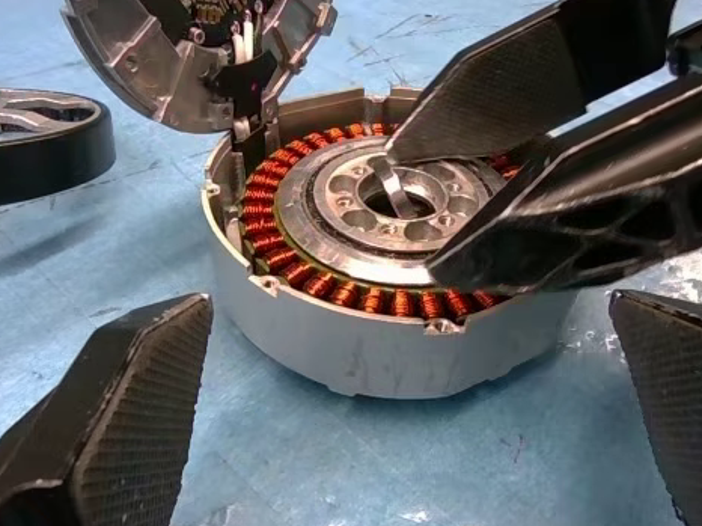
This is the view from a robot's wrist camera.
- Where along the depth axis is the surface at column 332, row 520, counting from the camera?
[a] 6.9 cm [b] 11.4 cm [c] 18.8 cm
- b
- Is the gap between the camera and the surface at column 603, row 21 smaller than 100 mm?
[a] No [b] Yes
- a
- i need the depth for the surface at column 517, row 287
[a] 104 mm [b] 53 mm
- a
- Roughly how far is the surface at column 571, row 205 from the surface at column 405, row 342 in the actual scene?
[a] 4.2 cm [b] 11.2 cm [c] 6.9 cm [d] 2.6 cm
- a
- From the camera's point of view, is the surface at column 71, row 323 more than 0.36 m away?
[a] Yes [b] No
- b
